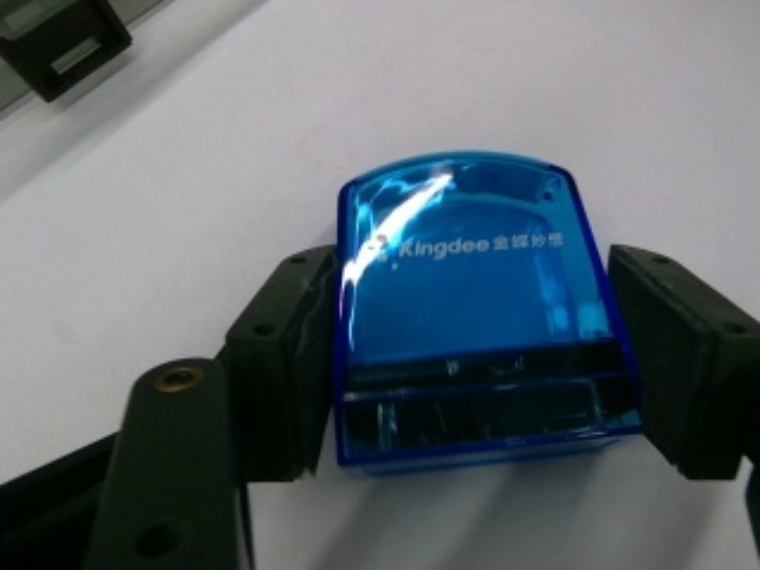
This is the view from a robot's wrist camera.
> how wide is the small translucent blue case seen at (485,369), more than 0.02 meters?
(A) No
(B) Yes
(B)
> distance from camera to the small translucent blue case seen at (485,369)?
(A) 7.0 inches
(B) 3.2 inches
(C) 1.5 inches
(B)
